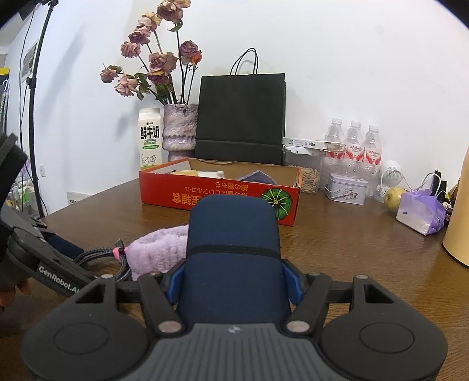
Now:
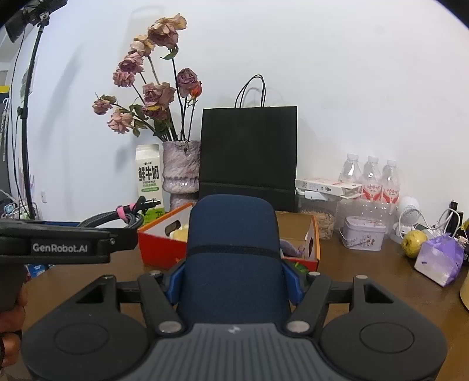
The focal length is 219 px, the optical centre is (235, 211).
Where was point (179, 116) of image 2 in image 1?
[179, 83]
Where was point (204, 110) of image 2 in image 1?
[203, 77]
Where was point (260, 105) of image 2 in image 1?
[252, 73]
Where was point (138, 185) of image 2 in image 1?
[140, 143]
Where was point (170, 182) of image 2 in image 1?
[169, 140]
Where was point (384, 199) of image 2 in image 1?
[366, 160]
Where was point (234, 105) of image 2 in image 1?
[230, 74]
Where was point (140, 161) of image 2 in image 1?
[143, 121]
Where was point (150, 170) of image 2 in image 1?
[151, 129]
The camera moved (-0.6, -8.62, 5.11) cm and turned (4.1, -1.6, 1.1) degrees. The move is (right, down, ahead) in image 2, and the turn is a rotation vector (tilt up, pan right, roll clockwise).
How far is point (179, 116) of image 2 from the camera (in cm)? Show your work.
In image 1: (179, 83)
Lens distortion: too large to triangulate
Estimated depth ≈ 61.8 cm
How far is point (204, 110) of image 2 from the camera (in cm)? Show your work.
In image 1: (203, 77)
Lens distortion: too large to triangulate
Estimated depth ≈ 52.5 cm
